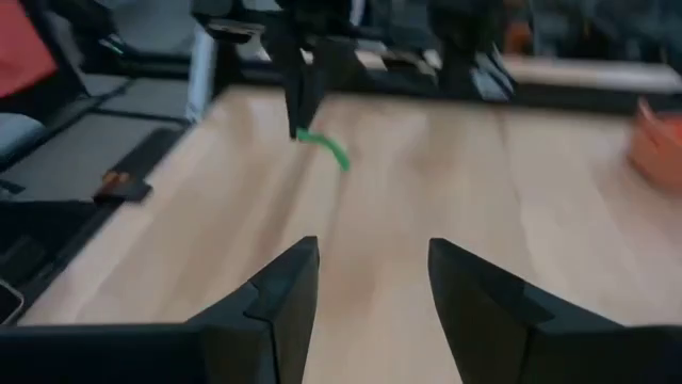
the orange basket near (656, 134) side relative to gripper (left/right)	Right.
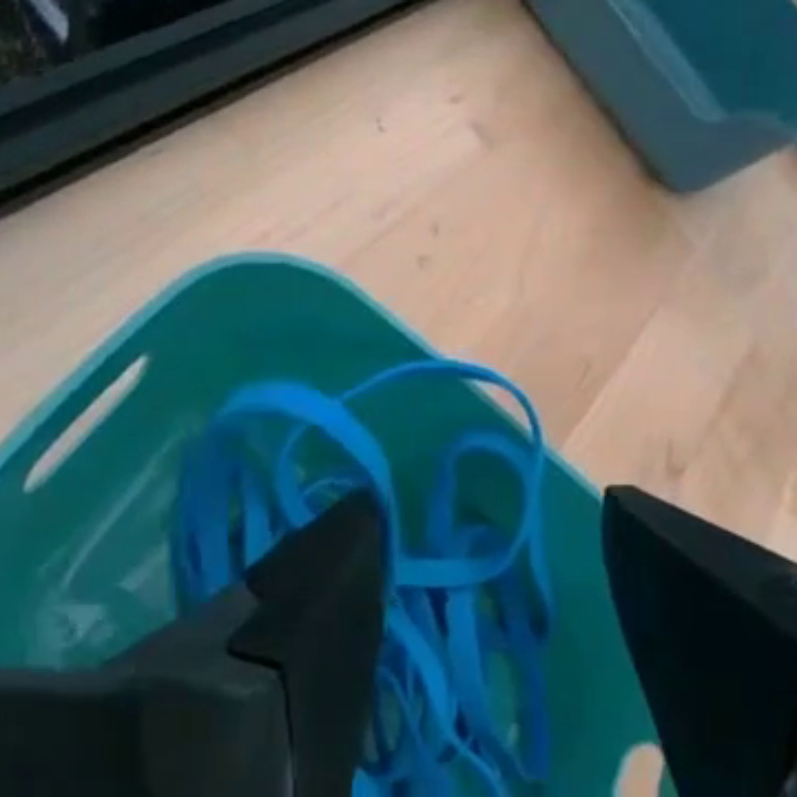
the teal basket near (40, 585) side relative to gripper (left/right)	Left.
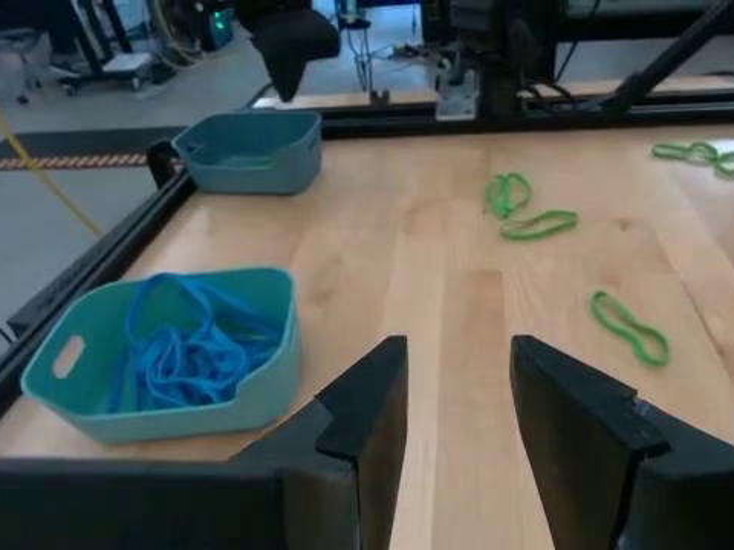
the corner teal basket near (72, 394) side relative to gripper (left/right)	Left.
